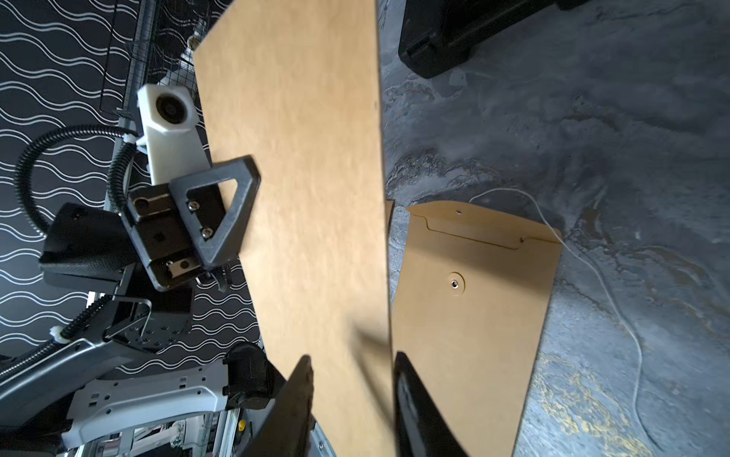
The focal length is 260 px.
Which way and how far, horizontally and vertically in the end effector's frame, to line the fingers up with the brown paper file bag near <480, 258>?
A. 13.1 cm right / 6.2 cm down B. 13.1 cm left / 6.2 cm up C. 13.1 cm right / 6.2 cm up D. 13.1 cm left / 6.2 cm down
A
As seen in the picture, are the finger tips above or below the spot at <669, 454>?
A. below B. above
B
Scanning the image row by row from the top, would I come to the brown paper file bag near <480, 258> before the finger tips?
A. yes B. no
A
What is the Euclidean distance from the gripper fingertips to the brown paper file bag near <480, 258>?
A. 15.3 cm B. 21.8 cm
B
